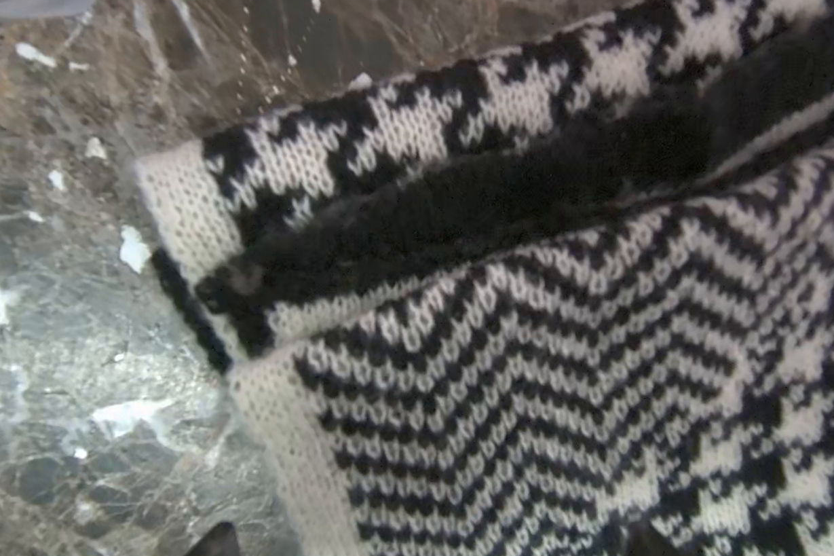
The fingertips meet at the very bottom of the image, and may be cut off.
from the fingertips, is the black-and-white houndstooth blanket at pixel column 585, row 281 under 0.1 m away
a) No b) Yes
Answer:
b)
